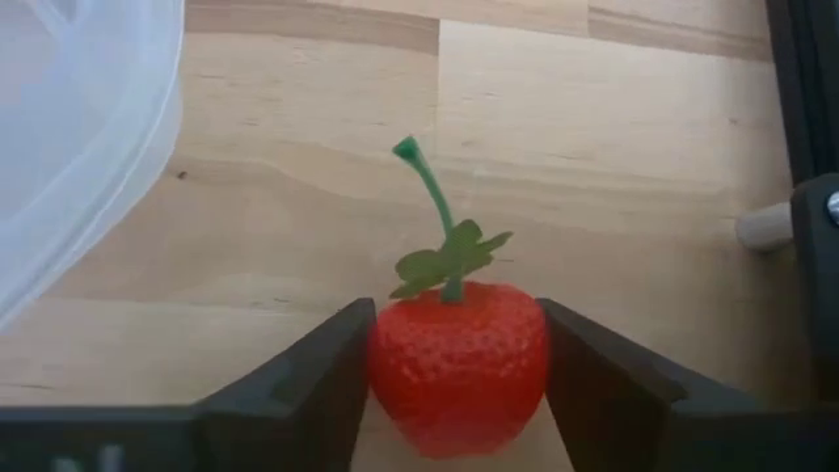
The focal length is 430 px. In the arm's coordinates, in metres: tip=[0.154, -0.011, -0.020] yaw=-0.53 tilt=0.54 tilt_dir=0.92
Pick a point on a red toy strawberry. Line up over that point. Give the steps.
Red toy strawberry: at (456, 365)
Going straight down, the gripper lands at: (457, 309)
Gap right in the image ≈ -0.005 m
Gap up in the image ≈ -0.011 m
Image right, in the arm's axes = (cos(yaw), sin(yaw)) = (cos(-0.53), sin(-0.53)) = (0.863, -0.506)
Image up, in the arm's axes = (-sin(yaw), cos(yaw)) = (0.506, 0.863)
Move = gap right × image right + gap up × image up = -0.005 × (0.863, -0.506) + (-0.011) × (0.506, 0.863) = (-0.010, -0.007) m
New position = tip + move = (0.154, -0.011) + (-0.010, -0.007) = (0.144, -0.018) m
Distance to move = √((-0.010)² + (-0.007)²) = 0.012 m
Lined up before moving (within 0.02 m)? 0.012 < 0.02, so yes
